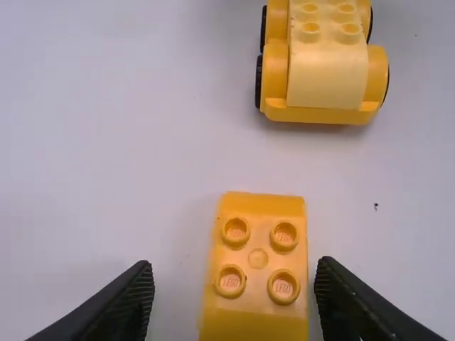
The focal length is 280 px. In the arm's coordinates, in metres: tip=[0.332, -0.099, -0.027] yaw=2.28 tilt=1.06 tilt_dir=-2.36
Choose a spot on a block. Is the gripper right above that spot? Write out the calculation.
Block: at (258, 266)
Where the gripper would land: (235, 273)
Gap right in the image ≈ 0.008 m
Gap up in the image ≈ 0.000 m
Image right, in the arm's axes = (cos(yaw), sin(yaw)) = (cos(2.28), sin(2.28)) = (-0.651, 0.759)
Image up, in the arm's axes = (-sin(yaw), cos(yaw)) = (-0.759, -0.651)
Move = gap right × image right + gap up × image up = 0.008 × (-0.651, 0.759) + 0.000 × (-0.759, -0.651) = (-0.005, 0.006) m
Goal = tip + move = (0.332, -0.099) + (-0.005, 0.006) = (0.327, -0.093) m
Distance to move = √((-0.005)² + 0.006²) = 0.008 m
Lined up (within 0.02 m)? 0.008 < 0.02, so yes
